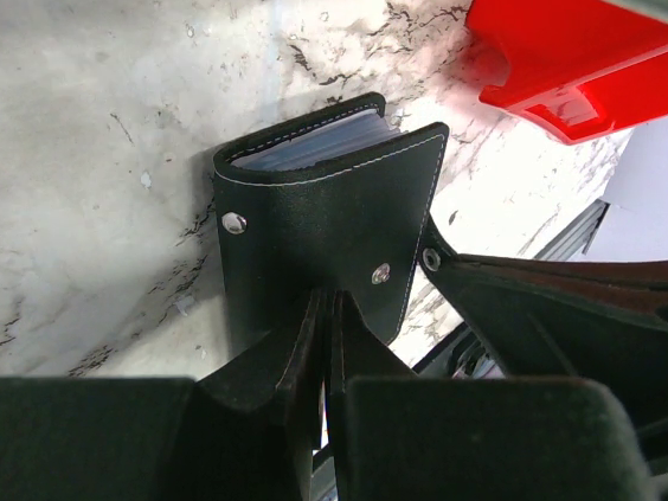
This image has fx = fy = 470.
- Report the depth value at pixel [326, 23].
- Pixel [326, 23] sits about 12.7 cm away.
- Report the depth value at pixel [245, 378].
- Pixel [245, 378] sits about 7.9 cm away.
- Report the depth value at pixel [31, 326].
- Pixel [31, 326] sits about 10.9 cm away.
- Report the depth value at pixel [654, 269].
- Pixel [654, 269] sits about 14.9 cm away.
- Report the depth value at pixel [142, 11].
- Pixel [142, 11] sits about 9.2 cm away.
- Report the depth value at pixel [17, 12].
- Pixel [17, 12] sits about 7.8 cm away.
